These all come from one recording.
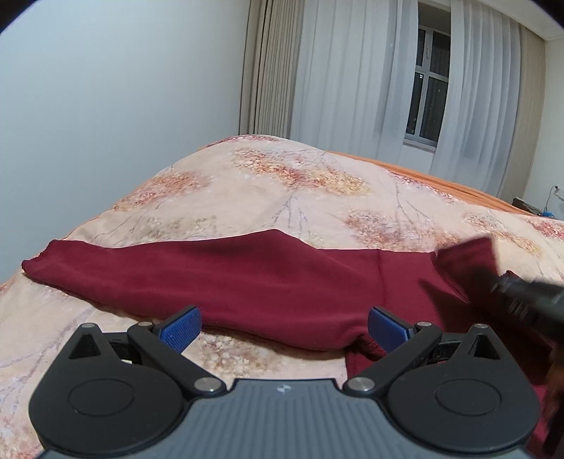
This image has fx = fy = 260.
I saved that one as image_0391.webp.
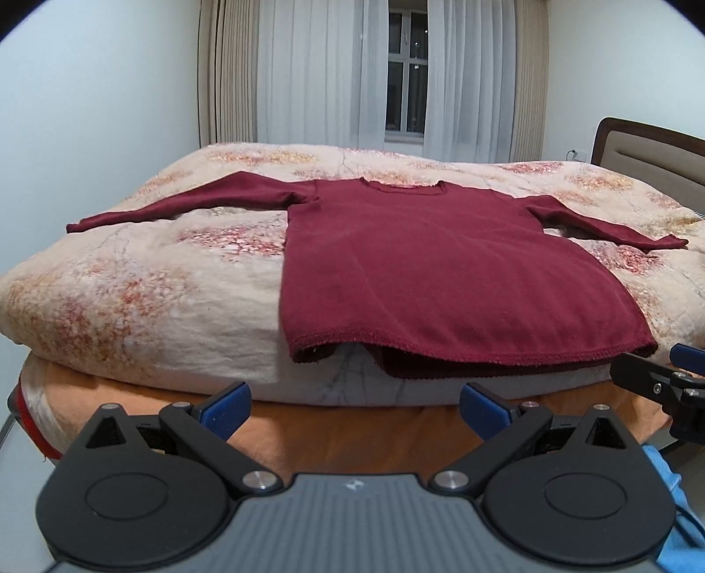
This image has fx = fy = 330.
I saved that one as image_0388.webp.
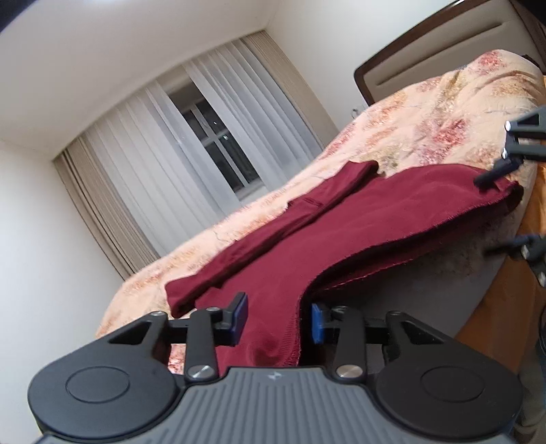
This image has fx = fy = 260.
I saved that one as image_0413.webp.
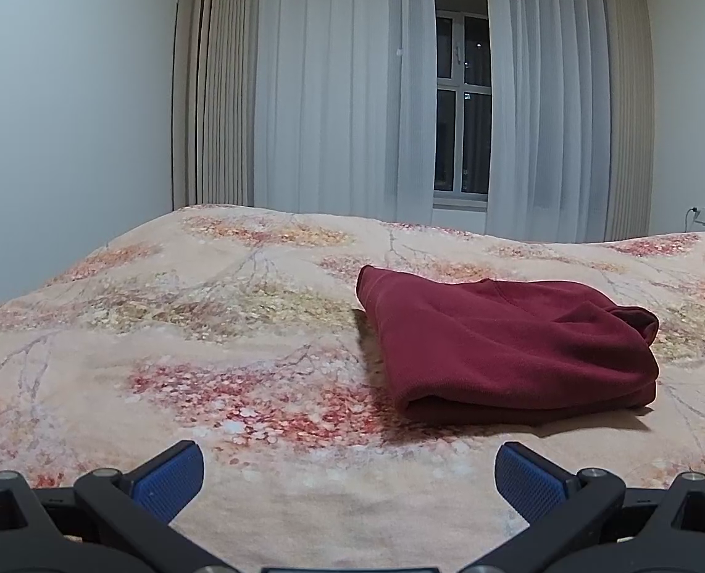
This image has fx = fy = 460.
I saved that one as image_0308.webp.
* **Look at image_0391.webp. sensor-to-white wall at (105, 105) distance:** 95.8 cm.
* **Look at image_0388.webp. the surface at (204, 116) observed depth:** 228.3 cm.
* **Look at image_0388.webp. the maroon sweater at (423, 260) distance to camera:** 30.8 cm.
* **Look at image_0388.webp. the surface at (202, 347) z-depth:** 23.8 cm.
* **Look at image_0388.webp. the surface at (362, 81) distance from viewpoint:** 230.8 cm.
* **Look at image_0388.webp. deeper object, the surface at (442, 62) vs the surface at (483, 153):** The surface at (483, 153).
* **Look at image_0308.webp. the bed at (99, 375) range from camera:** 28.6 cm.
